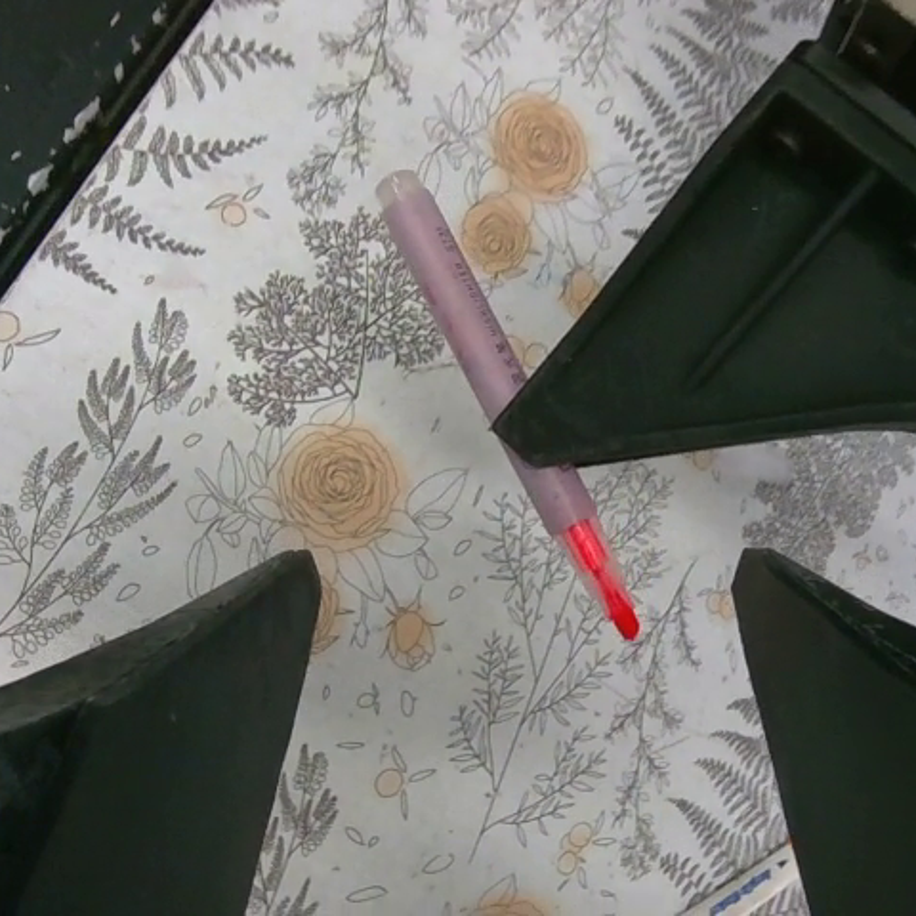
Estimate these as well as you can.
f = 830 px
- Distance of the white pen @ column 771, row 876 from the lens?
- Maybe 328 mm.
- Say whether the arm needs to shift left or right to align with the white pen @ column 771, row 876.
- My answer: right.
